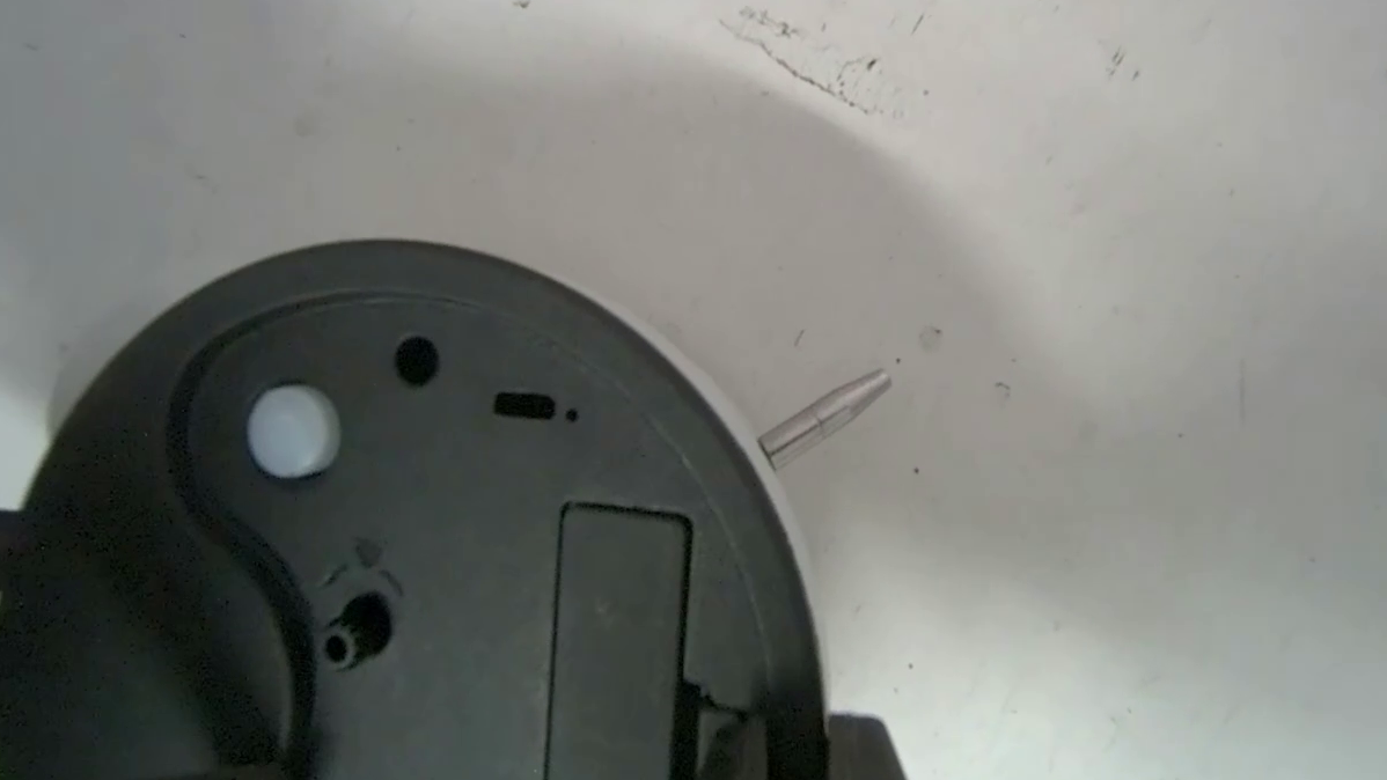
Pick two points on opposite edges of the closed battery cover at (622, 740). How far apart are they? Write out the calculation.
Physical size: about 1.6 cm
Edges: (546, 734), (673, 744)
Size in the image = sqrt((673 - 546)^2 + (744 - 734)^2) = 127 px
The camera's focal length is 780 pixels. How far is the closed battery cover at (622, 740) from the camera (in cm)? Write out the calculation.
Depth = focal length * physical size / size in the image = 780 * 1.6 / 127 = 9.8 cm
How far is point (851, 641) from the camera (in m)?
0.146
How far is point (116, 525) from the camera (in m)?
0.111
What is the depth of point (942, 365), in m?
0.145
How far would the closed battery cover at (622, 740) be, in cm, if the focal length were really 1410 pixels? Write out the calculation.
Depth = focal length * physical size / size in the image = 1410 * 1.6 / 127 = 17.8 cm
